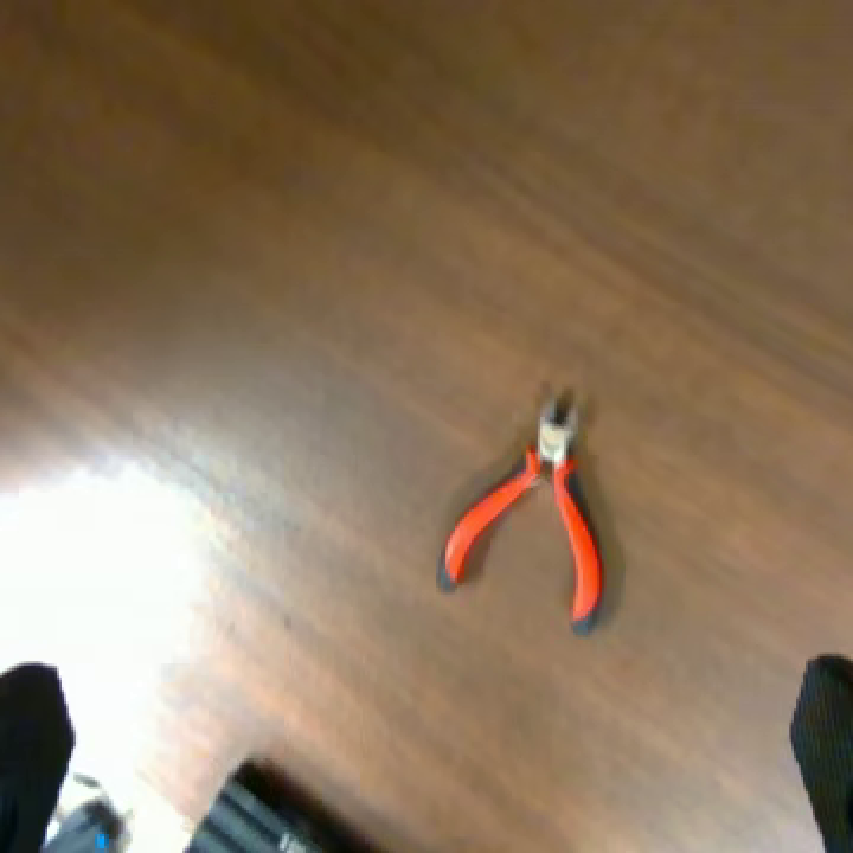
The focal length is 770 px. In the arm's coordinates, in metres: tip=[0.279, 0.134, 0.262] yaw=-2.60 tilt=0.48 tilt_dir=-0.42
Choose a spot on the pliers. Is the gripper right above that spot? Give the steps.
Pliers: pixel (548, 453)
Spot straight below the gripper: (604, 467)
Error right in the picture ≈ -0.024 m
Error up in the picture ≈ 0.006 m
Picture right, in the arm's axes = (cos(yaw), sin(yaw)) = (cos(-2.60), sin(-2.60)) = (-0.857, -0.516)
Picture up, in the arm's axes = (-sin(yaw), cos(yaw)) = (0.516, -0.857)
Move = error right * picture right + error up * picture up = -0.024 * (-0.857, -0.516) + 0.006 * (0.516, -0.857) = (0.024, 0.007) m
Goal = tip + move = (0.279, 0.134) + (0.024, 0.007) = (0.303, 0.141) m
Distance to move = sqrt(0.024^2 + 0.007^2) = 0.025 m
Lined up (within 0.02 m)? 0.025 >= 0.02, so no
